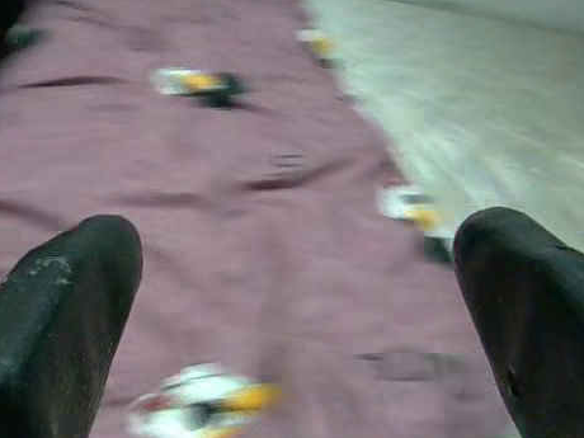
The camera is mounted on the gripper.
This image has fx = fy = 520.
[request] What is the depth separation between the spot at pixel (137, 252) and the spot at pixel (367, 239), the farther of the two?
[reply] 384 mm
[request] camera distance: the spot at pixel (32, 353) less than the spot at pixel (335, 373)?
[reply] yep
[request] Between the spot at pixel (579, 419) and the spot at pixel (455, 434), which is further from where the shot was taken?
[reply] the spot at pixel (455, 434)
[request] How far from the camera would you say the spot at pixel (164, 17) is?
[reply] 832 mm
